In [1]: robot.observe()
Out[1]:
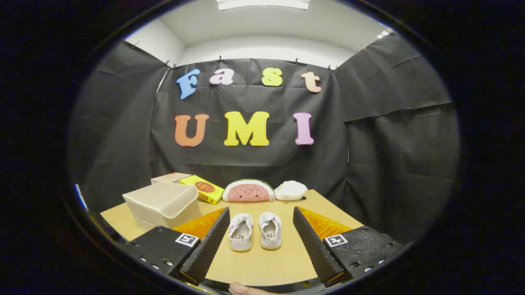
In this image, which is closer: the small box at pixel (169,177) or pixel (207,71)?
Going with the small box at pixel (169,177).
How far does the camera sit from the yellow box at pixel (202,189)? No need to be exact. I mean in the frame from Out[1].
Estimated at 675mm.
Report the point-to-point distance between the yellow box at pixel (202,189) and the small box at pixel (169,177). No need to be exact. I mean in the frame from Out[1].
About 286mm, straight-line.
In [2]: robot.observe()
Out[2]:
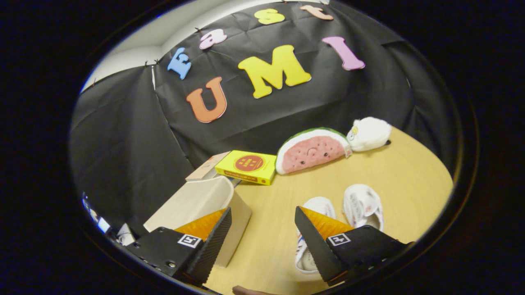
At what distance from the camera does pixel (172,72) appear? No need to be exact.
Close to 732mm.
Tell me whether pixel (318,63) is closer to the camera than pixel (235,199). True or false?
False.
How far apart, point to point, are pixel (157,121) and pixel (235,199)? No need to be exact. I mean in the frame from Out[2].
Estimated: 1088mm.
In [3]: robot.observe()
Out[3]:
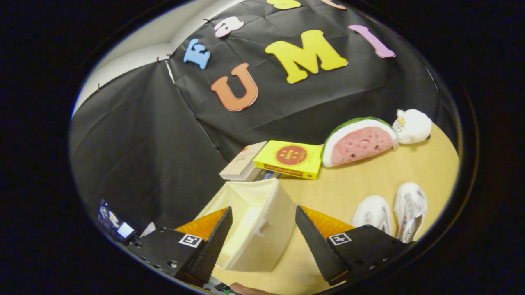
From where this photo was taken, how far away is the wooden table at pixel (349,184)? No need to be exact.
Looks like 343mm.
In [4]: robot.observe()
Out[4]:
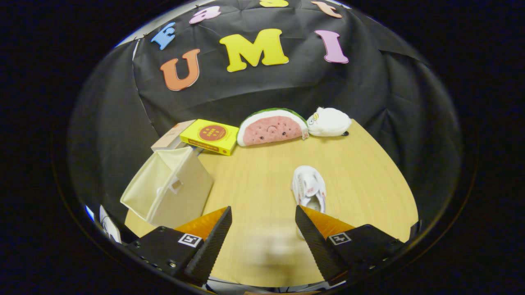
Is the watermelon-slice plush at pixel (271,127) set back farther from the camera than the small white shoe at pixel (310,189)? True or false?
True.
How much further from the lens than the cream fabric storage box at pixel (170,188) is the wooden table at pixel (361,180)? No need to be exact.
Estimated 92mm.
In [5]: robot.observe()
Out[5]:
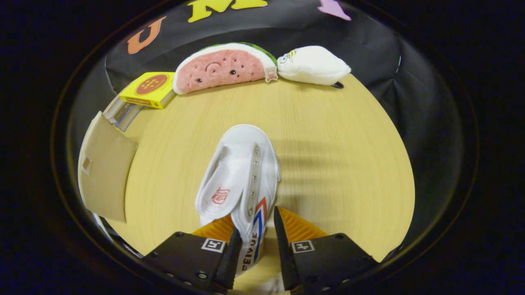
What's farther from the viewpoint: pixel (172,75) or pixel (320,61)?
I'd go with pixel (172,75).
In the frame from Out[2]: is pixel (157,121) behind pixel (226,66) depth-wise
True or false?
True.
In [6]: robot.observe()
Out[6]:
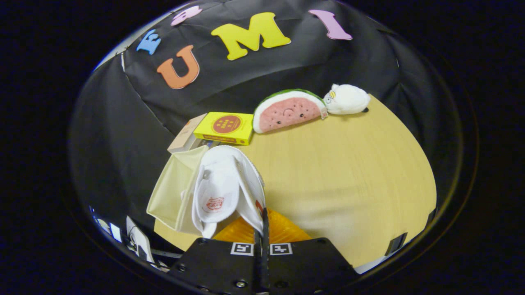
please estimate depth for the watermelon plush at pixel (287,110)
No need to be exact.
Around 465mm.
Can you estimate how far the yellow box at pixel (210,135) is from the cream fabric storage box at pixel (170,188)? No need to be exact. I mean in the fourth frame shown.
About 369mm, straight-line.
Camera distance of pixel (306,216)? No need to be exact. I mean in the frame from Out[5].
Maybe 154mm.
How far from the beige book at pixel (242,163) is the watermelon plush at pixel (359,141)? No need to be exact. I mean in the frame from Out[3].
Around 487mm, point to point.
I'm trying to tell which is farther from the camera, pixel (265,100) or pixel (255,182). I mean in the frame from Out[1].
It would be pixel (265,100).
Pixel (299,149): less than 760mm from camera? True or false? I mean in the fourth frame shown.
True.
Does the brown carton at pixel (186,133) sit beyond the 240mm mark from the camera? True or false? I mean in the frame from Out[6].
True.
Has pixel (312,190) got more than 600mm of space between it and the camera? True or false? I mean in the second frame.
False.
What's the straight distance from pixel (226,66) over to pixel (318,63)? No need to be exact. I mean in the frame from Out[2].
Close to 573mm.
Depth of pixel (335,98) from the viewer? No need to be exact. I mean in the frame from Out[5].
Roughly 297mm from the viewpoint.
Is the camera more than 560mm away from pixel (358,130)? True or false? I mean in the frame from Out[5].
False.
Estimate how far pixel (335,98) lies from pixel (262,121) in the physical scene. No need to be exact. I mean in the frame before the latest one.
Roughly 224mm in a straight line.
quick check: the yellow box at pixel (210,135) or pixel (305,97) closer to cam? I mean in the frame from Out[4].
It's the yellow box at pixel (210,135).
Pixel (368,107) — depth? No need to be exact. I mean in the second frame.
Depth: 584mm.
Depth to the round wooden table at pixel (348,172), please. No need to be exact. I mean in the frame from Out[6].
314mm.
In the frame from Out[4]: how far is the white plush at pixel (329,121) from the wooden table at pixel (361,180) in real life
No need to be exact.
About 291mm apart.
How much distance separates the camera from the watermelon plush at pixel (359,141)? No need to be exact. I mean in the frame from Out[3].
It's roughly 356mm from the lens.
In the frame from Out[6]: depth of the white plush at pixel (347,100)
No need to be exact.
Estimated at 398mm.
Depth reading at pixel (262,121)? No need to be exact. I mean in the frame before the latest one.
Close to 253mm.
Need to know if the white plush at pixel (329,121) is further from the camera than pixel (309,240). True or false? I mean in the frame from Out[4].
True.
